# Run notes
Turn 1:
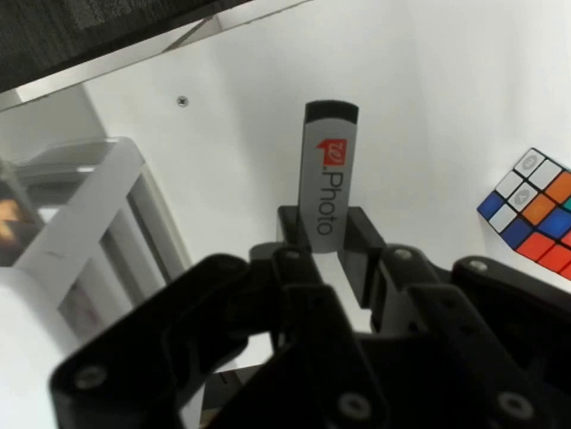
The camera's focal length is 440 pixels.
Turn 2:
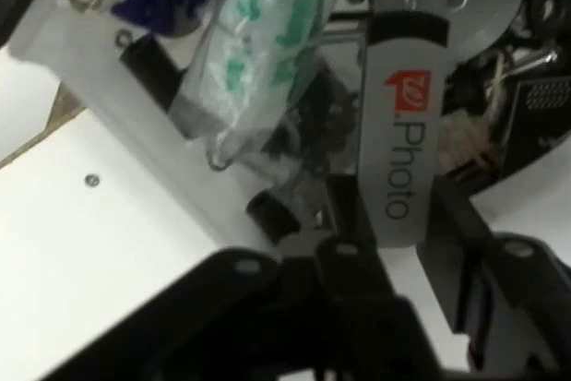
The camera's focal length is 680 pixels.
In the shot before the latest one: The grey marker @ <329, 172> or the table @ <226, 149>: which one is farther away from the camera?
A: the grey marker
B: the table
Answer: B
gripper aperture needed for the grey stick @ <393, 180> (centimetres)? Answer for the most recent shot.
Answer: 1.9 centimetres
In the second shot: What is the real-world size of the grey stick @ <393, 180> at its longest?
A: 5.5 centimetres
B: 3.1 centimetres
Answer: A
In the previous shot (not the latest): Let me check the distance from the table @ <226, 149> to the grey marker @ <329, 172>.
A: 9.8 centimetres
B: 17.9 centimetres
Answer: B
